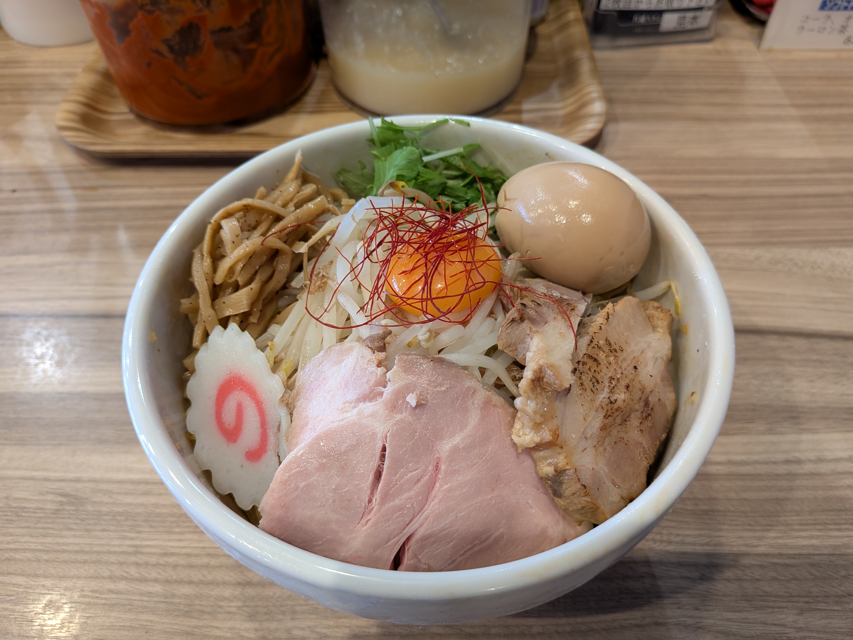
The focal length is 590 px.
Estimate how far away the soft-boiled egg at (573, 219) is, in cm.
21.7
